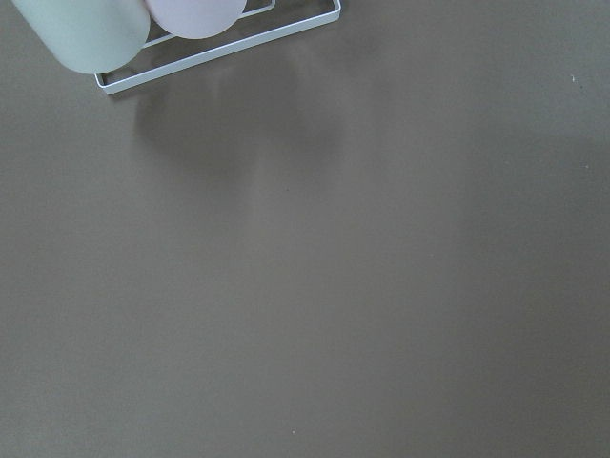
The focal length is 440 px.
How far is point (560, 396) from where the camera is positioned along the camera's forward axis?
38.3 centimetres

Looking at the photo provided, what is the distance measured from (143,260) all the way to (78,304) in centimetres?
6.7

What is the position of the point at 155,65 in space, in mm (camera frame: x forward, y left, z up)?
(407, 137, 153)

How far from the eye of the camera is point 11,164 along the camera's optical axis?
15.61 inches

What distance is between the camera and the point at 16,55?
0.406m

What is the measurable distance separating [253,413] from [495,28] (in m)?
0.415

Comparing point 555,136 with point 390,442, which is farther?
point 555,136

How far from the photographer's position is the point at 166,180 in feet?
1.303

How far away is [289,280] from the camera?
389 mm

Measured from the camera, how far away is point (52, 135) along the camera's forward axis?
0.400m

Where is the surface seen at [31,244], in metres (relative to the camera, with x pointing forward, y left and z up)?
(0.389, 0.241, -0.012)

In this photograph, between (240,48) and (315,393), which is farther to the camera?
(240,48)

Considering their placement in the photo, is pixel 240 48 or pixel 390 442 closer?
pixel 390 442

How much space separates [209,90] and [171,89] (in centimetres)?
3.5

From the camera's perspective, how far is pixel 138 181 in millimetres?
397

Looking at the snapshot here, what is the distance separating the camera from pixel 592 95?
412 millimetres

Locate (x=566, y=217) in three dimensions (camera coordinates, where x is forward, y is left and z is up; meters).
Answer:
(0.400, -0.236, 0.013)

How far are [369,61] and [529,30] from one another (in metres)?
0.156

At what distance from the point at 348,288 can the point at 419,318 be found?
6.7cm

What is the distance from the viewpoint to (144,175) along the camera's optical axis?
1.304 ft

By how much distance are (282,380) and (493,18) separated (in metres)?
0.385
